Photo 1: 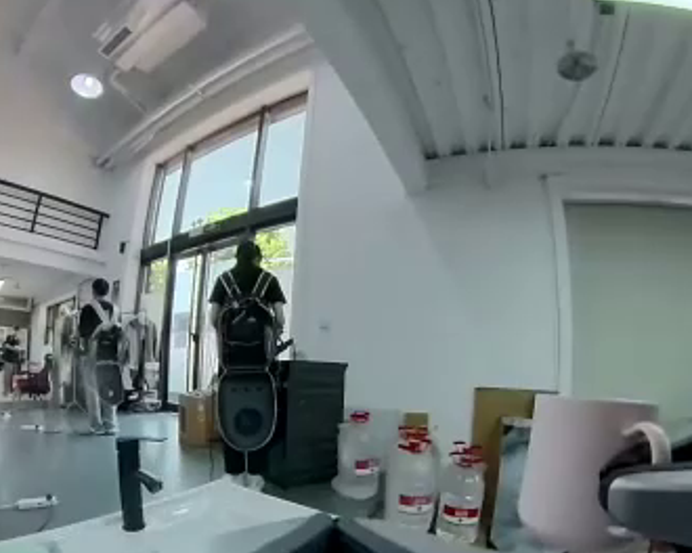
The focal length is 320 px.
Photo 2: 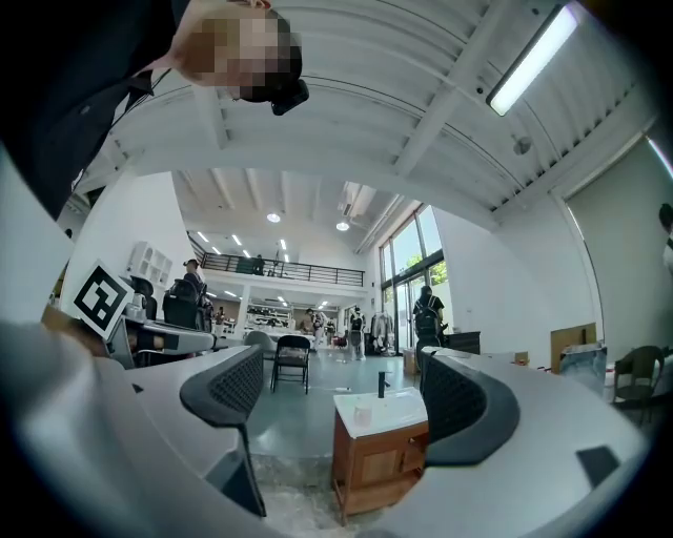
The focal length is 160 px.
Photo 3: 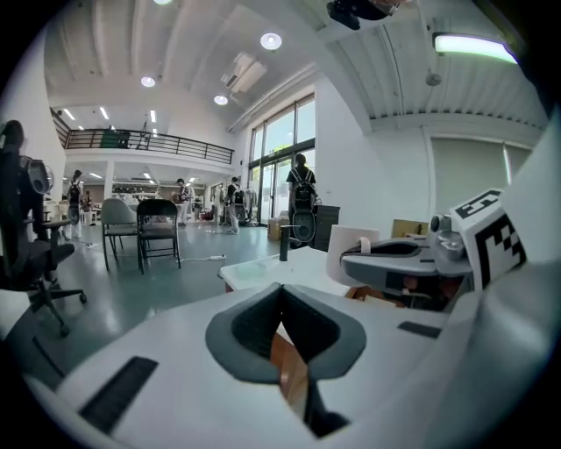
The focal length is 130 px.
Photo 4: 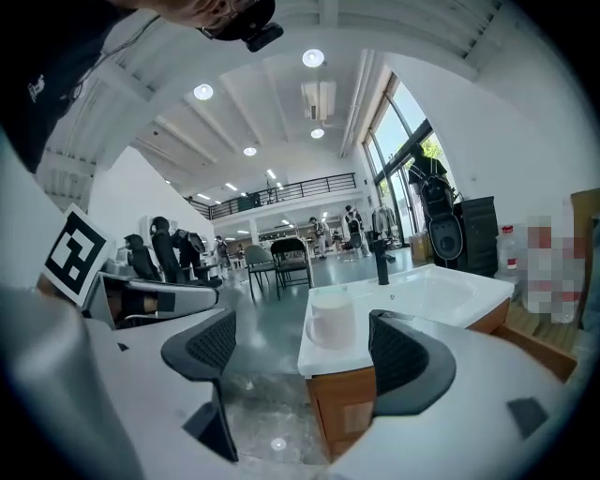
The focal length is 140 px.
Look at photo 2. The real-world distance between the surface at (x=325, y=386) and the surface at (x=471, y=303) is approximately 2.81 m.
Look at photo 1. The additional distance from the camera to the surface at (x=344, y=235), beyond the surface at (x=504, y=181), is 0.46 m.
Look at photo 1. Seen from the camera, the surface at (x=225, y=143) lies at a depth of 4.84 m.
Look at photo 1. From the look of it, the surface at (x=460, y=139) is 2.53 m from the camera.
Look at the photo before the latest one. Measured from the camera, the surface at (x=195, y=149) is 4.66 m away.
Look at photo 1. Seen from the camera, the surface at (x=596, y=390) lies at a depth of 1.98 m.
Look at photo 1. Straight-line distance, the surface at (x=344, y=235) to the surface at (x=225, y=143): 3.11 m.
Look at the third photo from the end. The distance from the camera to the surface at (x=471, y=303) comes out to 2.25 m.
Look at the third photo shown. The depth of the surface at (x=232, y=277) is 0.44 m.
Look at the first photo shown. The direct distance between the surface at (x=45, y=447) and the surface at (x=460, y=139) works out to 4.24 m.
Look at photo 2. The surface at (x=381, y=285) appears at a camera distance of 6.19 m.
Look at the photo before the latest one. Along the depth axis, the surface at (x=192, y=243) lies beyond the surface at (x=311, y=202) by 0.48 m.
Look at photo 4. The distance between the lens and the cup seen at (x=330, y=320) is 0.23 m.
